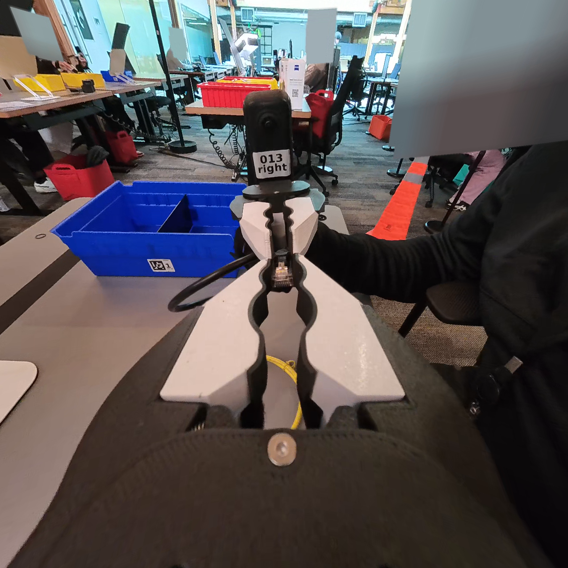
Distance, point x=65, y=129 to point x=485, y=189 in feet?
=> 12.1 feet
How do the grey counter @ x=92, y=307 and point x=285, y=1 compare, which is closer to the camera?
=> The grey counter @ x=92, y=307
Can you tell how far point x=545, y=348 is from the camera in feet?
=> 0.7 feet
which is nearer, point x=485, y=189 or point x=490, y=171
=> Point x=485, y=189
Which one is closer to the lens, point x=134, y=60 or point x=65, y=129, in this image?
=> Point x=65, y=129
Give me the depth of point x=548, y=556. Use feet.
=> 0.7 feet
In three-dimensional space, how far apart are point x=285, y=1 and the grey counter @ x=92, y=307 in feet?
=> 23.0 feet
